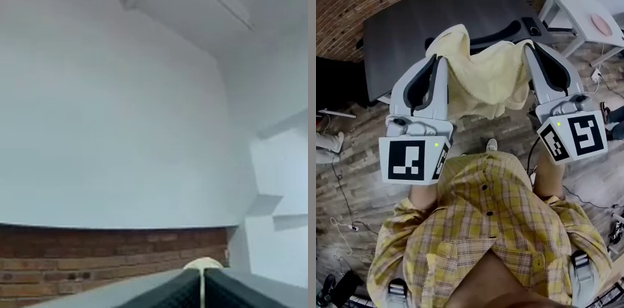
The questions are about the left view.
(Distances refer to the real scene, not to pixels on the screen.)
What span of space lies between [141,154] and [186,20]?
1316 millimetres

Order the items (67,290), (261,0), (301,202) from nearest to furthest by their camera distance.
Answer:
1. (67,290)
2. (261,0)
3. (301,202)

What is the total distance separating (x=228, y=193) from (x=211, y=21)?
150.3 cm

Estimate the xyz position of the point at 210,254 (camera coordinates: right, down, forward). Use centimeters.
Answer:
(38.1, 72.8, 148.6)

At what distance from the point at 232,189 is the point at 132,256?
2.993 ft

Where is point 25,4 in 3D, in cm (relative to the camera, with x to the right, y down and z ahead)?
(-78.5, -86.3, 116.1)

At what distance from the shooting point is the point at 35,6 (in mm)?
1192

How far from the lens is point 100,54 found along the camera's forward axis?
4.479 feet

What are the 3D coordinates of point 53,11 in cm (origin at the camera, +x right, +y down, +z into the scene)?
(-65.0, -86.7, 125.6)

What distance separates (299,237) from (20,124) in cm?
298.8

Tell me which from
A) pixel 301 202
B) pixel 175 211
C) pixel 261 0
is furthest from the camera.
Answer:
pixel 301 202

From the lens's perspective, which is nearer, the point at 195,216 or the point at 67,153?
the point at 67,153

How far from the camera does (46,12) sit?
4.031 feet

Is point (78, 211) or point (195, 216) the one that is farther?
point (195, 216)

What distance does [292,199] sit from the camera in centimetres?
223.7

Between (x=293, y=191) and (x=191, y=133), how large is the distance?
5.427ft

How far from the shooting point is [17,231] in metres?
0.950

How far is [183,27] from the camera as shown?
1.872 meters

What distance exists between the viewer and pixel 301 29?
1.431 m

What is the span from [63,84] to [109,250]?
89.9 centimetres

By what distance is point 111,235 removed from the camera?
3.873 ft

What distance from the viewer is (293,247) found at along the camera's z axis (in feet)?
7.069

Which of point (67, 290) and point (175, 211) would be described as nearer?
point (67, 290)
